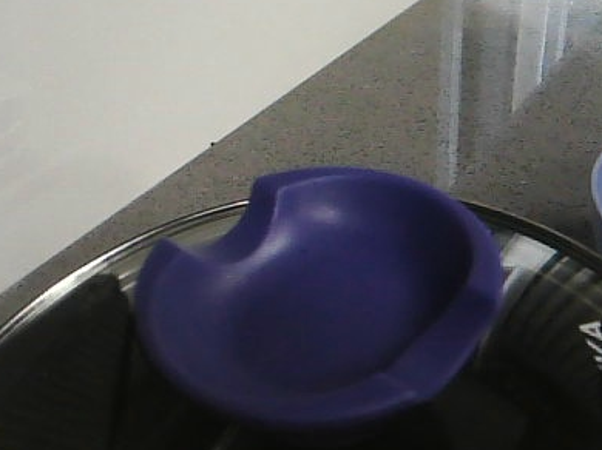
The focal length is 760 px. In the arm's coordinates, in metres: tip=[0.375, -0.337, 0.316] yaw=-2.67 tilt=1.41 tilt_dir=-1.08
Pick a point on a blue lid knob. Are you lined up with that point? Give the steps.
Blue lid knob: pixel (321, 296)
Going straight down, the gripper lands at: (375, 370)
Gap right in the image ≈ -0.009 m
Gap up in the image ≈ 0.017 m
Image right, in the arm's axes = (cos(yaw), sin(yaw)) = (cos(-2.67), sin(-2.67)) = (-0.891, -0.454)
Image up, in the arm's axes = (-sin(yaw), cos(yaw)) = (0.454, -0.891)
Move = gap right * image right + gap up * image up = -0.009 * (-0.891, -0.454) + 0.017 * (0.454, -0.891) = (0.016, -0.011) m
Target = tip + move = (0.375, -0.337) + (0.016, -0.011) = (0.391, -0.348) m
Distance to move = sqrt(0.016^2 + (-0.011)^2) = 0.019 m
Lined up (within 0.02 m)? 0.019 < 0.02, so yes
